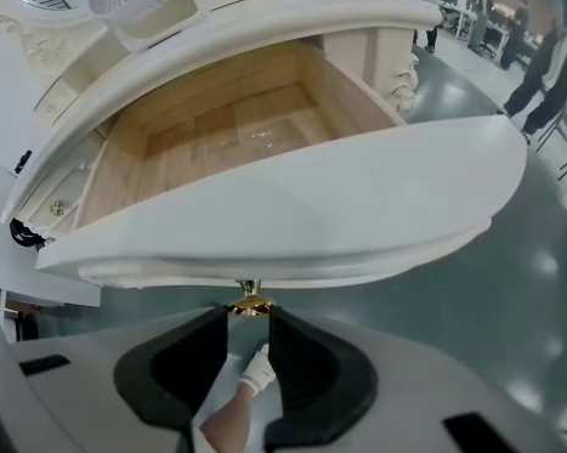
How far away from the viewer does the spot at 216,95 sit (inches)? 8.9
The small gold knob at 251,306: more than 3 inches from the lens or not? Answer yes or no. yes
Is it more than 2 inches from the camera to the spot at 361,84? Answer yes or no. yes
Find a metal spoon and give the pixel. not found
